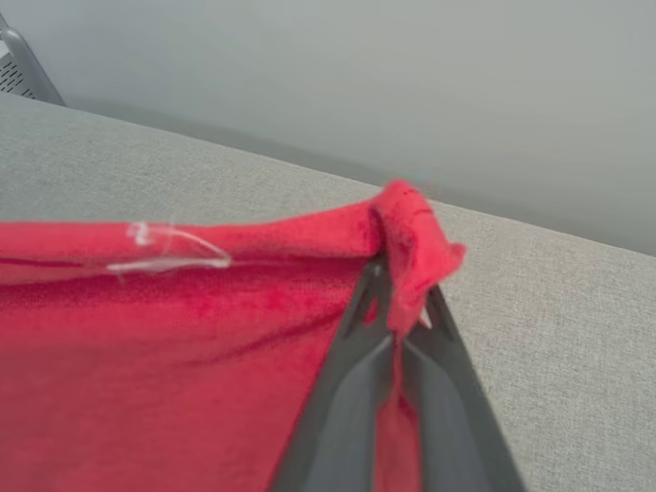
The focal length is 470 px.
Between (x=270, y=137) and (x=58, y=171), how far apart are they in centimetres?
32.8

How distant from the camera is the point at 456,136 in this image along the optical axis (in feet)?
1.755

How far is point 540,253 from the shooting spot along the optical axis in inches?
14.77

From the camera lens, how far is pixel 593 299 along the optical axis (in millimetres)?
346

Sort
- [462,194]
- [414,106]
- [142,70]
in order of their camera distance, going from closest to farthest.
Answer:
[414,106] → [462,194] → [142,70]

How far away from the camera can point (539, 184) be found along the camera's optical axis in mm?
537

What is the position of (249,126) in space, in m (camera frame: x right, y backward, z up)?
(-0.115, -0.704, 0.179)

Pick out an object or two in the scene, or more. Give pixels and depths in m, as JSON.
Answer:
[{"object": "pale wall", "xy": [437, 26], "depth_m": 0.438}]

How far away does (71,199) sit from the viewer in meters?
0.406

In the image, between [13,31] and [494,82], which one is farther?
[13,31]

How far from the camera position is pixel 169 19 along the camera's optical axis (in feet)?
1.970

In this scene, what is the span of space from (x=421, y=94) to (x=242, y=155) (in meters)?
0.215

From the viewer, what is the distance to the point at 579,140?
0.463 m

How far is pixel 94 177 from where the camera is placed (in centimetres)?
42.3

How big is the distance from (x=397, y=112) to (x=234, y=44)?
0.734 feet

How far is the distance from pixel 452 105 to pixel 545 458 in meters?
0.368

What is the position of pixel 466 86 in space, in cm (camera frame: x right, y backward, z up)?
(14.9, -47.6, 17.1)

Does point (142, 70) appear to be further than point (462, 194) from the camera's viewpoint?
Yes
